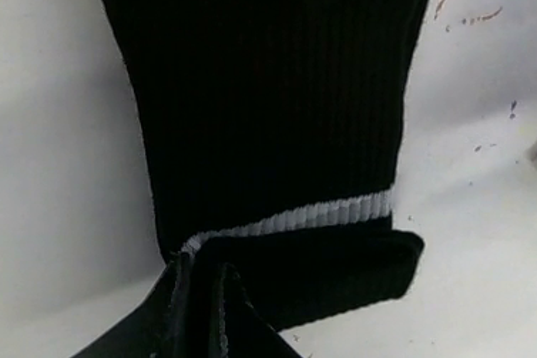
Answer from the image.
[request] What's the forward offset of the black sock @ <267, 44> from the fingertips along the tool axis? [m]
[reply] The black sock @ <267, 44>: 0.027m.
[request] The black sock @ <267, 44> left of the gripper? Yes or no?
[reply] no
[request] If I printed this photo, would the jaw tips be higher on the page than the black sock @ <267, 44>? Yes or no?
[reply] No.
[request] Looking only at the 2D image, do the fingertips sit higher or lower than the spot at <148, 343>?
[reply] The fingertips are higher in the 2D image.
